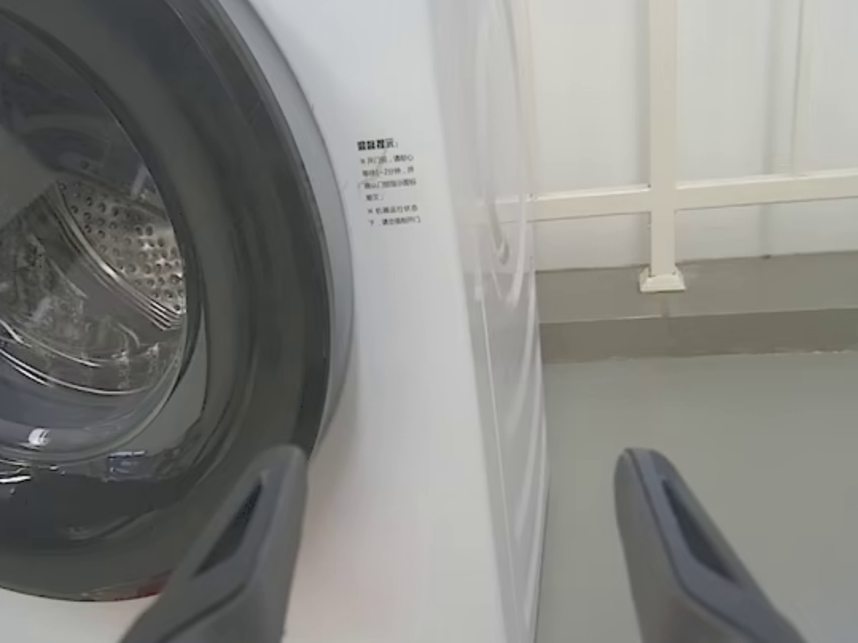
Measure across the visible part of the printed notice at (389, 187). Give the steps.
Real span ≈ 4.4 cm
Edge pixels: (386, 139), (392, 225)
Span in pixels = √((392 − 386)² + (225 − 139)²) = 86 px
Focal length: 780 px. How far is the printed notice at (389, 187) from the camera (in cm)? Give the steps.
Depth = focal length × real span ÷ span in pixels = 780 × 4.4 ÷ 86 = 39.9 cm
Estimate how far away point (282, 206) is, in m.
0.370
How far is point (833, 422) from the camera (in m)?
0.995
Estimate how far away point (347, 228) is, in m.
0.414
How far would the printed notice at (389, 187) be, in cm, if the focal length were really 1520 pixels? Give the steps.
Depth = focal length × real span ÷ span in pixels = 1520 × 4.4 ÷ 86 = 77.8 cm
